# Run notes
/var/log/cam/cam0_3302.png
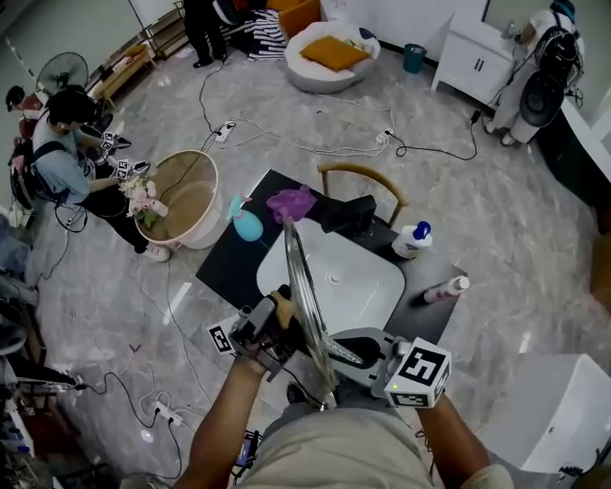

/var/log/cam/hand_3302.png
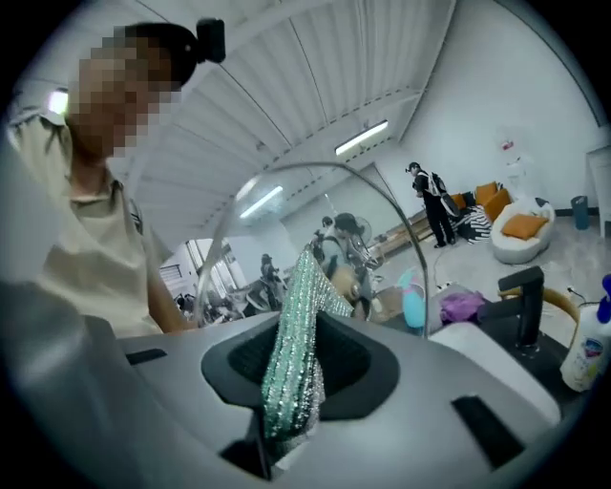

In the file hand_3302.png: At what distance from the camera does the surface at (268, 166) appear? 252 cm
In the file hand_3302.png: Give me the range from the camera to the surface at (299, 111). 161 cm
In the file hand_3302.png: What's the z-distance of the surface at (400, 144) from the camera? 324 cm
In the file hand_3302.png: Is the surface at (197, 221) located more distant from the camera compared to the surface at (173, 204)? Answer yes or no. Yes
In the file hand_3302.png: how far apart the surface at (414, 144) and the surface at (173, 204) 554 cm
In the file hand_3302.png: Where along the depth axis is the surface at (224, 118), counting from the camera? 122 cm
